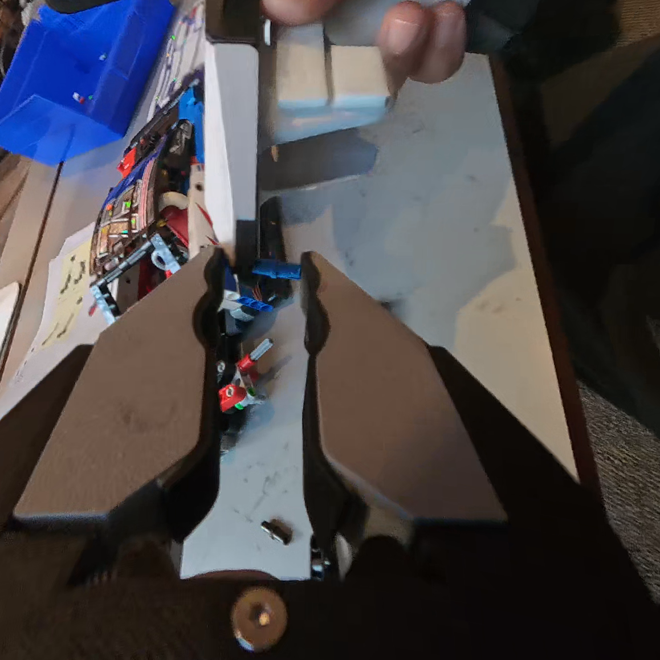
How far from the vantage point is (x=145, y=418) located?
76 millimetres

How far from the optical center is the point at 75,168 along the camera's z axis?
582mm

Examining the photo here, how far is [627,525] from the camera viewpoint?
0.727 m

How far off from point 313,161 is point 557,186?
188 mm

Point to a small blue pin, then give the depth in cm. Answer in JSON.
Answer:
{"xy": [276, 270], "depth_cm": 14.1}

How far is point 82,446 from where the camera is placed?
70 millimetres

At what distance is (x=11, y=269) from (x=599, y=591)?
77.9 cm

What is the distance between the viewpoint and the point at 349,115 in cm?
13.9

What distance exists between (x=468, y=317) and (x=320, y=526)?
13.8 cm

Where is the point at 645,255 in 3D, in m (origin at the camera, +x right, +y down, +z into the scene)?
(0.153, -0.039, 0.252)

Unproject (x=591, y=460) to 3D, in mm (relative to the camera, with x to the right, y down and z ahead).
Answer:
(83, 42, 169)

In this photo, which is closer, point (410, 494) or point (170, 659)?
point (170, 659)

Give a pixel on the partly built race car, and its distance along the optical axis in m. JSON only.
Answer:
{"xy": [153, 225], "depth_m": 0.244}

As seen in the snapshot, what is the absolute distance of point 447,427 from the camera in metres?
0.082

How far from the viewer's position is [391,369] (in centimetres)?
9.2

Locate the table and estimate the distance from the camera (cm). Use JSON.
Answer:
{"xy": [428, 225], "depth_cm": 22.4}

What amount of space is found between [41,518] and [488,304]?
17.4cm

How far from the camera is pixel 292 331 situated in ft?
0.837
